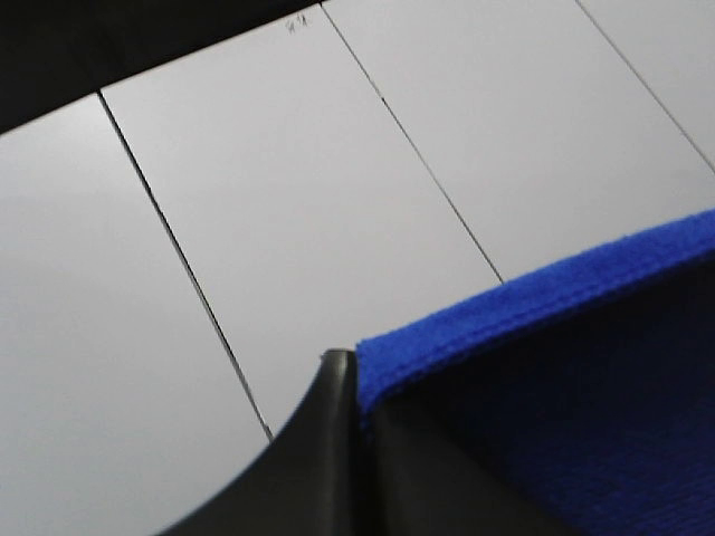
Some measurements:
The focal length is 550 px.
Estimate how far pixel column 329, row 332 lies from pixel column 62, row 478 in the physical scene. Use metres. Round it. 0.31 metres
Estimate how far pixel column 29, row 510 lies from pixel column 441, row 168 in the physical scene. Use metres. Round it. 0.59 metres
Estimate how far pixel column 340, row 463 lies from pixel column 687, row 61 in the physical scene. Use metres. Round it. 0.87 metres
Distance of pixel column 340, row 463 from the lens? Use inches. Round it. 3 inches
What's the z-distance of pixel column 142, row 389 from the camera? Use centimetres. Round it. 60 centimetres
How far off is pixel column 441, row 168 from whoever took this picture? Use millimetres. 704 millimetres
